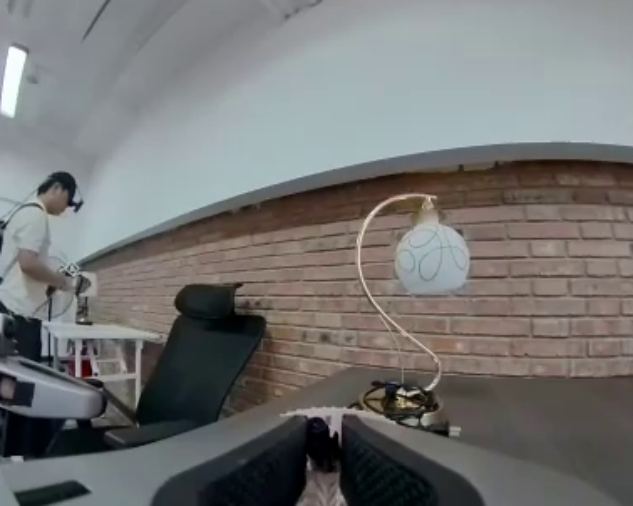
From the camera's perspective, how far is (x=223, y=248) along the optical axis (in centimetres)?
128.5

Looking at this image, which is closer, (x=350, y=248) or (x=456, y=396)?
(x=456, y=396)

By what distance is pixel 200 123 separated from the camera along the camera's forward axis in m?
1.535

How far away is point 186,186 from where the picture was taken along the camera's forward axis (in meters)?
1.399

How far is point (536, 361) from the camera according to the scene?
0.537 metres

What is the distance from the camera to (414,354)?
2.356 ft

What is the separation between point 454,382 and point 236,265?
1.033 meters

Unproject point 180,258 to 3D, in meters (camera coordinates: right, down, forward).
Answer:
(-0.847, 0.018, 1.482)

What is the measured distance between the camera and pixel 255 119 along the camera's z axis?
1222mm

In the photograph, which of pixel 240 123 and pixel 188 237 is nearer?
pixel 240 123

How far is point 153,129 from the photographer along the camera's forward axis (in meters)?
1.998

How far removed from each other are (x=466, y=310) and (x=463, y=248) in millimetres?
406

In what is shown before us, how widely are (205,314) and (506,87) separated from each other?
4.518 feet

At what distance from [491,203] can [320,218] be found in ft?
2.053

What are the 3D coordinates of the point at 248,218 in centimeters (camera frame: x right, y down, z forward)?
(-33.3, -17.3, 124.1)

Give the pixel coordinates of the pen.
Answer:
(322,444)

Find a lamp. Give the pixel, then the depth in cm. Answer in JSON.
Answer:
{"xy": [431, 253], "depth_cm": 38.3}

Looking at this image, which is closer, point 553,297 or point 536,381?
point 536,381

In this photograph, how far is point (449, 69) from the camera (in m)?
0.766
